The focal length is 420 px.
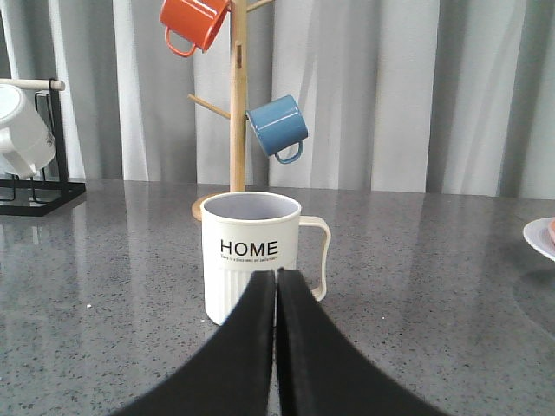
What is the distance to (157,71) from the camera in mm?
749

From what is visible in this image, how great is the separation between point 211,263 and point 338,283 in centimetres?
14.8

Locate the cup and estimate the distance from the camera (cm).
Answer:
(252, 256), 31.5 cm

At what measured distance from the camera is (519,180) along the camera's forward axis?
2.494 ft

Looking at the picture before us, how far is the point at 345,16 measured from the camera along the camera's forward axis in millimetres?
678

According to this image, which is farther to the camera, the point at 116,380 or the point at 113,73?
the point at 113,73

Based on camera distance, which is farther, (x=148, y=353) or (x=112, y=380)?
(x=148, y=353)

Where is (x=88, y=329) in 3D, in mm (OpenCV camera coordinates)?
(-152, 103, 339)

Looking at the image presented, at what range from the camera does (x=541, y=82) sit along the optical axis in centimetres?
70.1

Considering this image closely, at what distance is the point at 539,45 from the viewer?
68.5cm

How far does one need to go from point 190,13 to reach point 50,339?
0.40 metres

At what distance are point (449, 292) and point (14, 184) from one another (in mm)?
622

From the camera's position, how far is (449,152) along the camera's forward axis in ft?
2.42

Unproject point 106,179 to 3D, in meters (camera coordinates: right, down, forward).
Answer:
(-0.316, -0.035, 0.772)

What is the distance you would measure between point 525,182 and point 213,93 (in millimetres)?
576

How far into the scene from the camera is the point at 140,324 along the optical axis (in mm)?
347

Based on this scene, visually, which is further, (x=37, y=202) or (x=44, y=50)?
(x=44, y=50)

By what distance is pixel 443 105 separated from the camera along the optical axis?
717 mm
